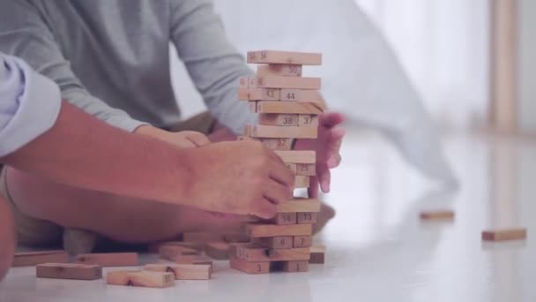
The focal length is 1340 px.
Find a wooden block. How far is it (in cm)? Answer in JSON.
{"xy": [284, 57], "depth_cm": 135.6}
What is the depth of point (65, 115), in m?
1.135
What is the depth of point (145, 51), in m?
1.527
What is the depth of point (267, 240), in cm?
137.1
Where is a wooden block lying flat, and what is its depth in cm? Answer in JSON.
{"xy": [271, 253], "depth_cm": 136.9}
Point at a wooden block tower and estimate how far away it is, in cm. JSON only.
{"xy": [279, 135], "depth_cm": 135.1}
